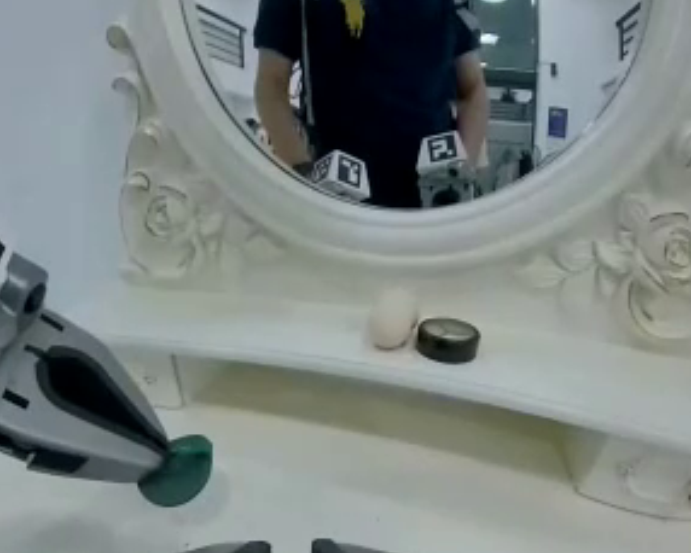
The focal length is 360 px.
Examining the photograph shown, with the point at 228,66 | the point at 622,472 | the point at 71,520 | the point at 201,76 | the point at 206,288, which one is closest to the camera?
the point at 71,520

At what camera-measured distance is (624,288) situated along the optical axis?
0.985 feet

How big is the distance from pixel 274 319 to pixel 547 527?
11.67 inches

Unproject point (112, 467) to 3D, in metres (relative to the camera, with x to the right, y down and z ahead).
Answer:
(-0.120, 0.095, 0.147)

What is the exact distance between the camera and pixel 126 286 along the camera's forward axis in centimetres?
45.1

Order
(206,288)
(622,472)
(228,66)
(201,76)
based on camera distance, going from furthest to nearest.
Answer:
(228,66) > (206,288) > (201,76) > (622,472)

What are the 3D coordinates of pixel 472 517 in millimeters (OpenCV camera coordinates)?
(101, 173, 230)

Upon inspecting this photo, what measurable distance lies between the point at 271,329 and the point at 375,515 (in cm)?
18.2

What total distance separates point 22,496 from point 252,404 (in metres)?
0.24

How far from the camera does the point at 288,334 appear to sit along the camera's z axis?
316 mm

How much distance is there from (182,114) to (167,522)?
1.258 ft

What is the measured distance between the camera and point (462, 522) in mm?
226

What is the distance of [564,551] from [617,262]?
0.24 metres

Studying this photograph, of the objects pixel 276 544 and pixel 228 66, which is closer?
pixel 276 544

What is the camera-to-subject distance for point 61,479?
23.0cm

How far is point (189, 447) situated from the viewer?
0.610ft

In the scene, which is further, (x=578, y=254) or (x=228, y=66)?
(x=228, y=66)

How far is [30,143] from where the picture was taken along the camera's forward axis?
1.568ft

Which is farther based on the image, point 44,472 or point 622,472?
point 622,472

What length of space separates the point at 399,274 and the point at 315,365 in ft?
0.42

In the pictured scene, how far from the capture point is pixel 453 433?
0.32 metres

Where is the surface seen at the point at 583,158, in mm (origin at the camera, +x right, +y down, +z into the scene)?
(192, -102, 281)

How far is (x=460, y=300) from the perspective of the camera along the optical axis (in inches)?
13.92
